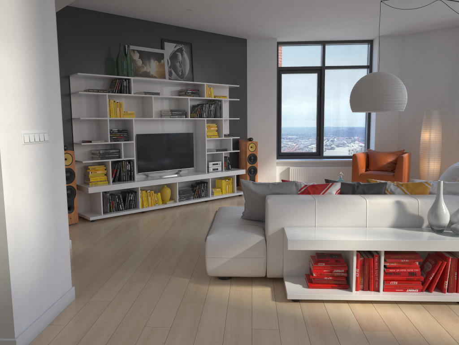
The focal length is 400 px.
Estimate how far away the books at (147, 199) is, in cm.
625.0
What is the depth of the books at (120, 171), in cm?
608.1
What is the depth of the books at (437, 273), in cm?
304.6
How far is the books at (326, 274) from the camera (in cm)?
315.7
